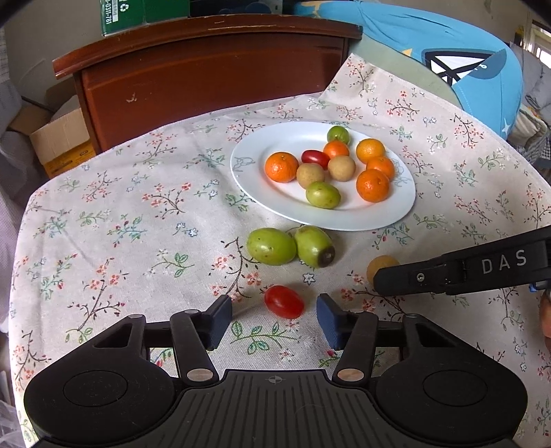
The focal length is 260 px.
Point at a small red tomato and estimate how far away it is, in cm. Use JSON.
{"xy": [283, 302], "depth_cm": 15.6}
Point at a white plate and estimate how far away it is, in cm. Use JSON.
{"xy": [248, 165], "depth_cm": 25.8}
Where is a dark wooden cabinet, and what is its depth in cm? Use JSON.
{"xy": [206, 69], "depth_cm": 29.6}
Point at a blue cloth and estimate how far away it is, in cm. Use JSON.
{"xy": [464, 62], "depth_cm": 22.0}
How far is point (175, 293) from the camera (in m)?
0.174
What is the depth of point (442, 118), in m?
0.295
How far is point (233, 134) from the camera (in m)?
0.324
